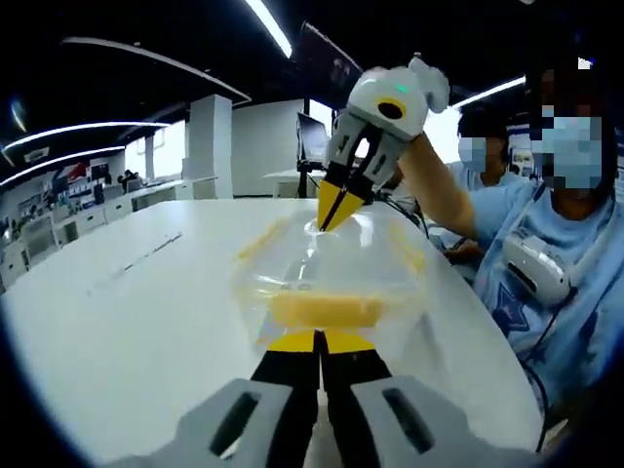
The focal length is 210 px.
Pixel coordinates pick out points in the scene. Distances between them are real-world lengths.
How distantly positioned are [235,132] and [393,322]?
5.26 meters

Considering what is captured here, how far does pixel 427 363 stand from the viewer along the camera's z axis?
0.13 metres

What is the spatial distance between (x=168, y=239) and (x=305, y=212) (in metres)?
0.39

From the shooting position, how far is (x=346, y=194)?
0.20 meters

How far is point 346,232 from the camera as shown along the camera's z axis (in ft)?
1.43

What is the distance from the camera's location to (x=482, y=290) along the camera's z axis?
0.947 feet

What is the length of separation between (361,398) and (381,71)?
0.22 metres

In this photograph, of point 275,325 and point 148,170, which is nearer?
point 275,325

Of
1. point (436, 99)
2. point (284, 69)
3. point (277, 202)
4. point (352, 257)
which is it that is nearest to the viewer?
point (436, 99)

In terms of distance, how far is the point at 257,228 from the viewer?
46.7 cm

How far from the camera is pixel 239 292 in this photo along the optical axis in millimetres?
233

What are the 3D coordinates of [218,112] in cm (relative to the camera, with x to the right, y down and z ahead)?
(-206.1, -252.5, 341.3)

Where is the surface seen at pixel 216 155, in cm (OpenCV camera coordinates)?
(-203.5, -157.4, 361.2)

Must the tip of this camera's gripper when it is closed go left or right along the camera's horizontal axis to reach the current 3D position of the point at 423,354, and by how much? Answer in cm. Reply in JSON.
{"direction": "right", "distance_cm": 9.6}

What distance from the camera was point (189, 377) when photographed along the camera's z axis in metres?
0.11

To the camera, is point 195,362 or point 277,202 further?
point 277,202

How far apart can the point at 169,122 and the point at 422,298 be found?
635.0cm

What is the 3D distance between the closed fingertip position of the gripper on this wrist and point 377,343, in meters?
0.08

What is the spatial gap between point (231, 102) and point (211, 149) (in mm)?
1442

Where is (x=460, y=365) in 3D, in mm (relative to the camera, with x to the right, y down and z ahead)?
(125, 115, 118)

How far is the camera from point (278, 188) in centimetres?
237.5

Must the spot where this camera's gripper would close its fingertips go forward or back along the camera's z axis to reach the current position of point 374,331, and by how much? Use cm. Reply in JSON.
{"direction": "forward", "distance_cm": 5.1}

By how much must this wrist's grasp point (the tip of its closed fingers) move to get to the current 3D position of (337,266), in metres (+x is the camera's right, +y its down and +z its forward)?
(0.033, -0.001, 0.175)

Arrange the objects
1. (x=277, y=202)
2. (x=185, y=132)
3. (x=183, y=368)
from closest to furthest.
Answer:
(x=183, y=368) < (x=277, y=202) < (x=185, y=132)

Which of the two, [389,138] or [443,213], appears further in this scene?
[443,213]

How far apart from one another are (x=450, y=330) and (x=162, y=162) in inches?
249.72

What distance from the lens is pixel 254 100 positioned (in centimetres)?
402.5
